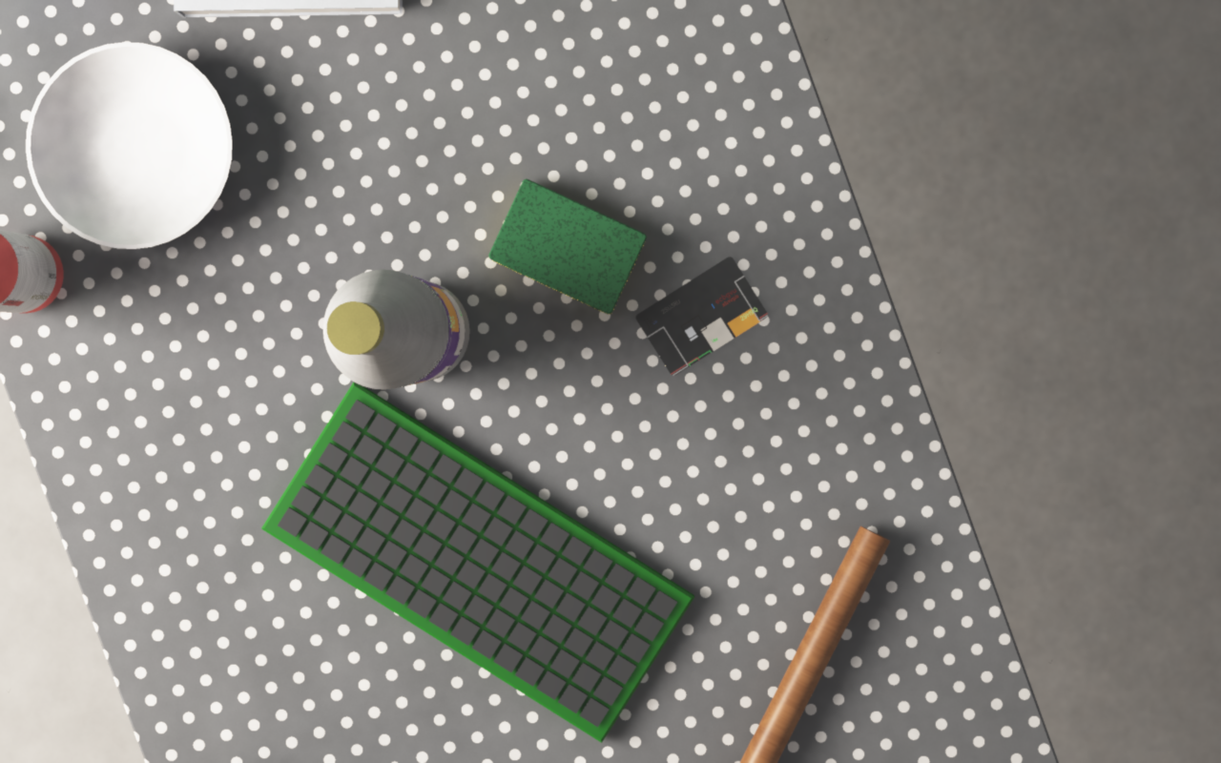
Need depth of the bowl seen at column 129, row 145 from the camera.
116.8 cm
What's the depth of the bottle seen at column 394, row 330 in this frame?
92.9 cm
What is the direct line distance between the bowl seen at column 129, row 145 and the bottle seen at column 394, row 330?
36.3 cm
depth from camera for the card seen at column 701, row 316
117.5 cm
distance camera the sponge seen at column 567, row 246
114.9 cm
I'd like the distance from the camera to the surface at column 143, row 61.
114.7 cm
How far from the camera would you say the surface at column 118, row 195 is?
116.9 cm
